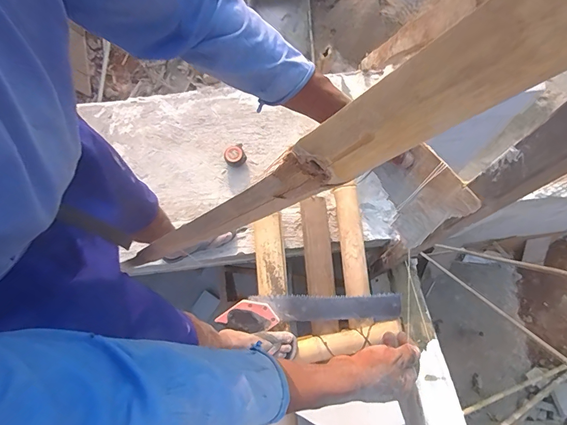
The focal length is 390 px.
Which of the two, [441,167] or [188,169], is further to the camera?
[188,169]

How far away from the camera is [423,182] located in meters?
0.48

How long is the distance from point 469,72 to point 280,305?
0.99 metres

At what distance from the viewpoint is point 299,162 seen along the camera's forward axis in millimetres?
230

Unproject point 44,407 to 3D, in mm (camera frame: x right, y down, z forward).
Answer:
(-149, 123, 258)

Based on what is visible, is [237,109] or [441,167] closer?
[441,167]

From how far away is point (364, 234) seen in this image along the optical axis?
1.18 m

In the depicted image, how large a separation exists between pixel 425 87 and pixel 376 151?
1.94 inches

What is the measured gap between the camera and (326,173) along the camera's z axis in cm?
22.7

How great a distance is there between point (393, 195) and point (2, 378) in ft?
1.40

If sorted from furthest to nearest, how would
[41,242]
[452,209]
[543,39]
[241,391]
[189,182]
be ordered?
1. [189,182]
2. [41,242]
3. [452,209]
4. [241,391]
5. [543,39]

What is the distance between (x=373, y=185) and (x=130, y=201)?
823 mm

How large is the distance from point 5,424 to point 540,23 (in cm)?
32.8

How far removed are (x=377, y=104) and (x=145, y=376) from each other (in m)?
0.28

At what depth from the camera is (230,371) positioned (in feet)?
1.20

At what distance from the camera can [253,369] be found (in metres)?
0.38

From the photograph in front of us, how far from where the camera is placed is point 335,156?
0.690ft

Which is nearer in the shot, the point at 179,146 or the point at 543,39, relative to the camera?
the point at 543,39

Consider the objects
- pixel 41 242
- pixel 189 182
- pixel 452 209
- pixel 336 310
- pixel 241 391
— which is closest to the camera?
pixel 241 391

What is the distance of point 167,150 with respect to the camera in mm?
1392

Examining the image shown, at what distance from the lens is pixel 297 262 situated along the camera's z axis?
5.747 feet

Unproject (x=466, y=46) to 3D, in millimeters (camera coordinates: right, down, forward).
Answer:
(64, -58, 130)

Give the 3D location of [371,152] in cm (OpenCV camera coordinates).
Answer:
(4.6, -3.1, 19.6)
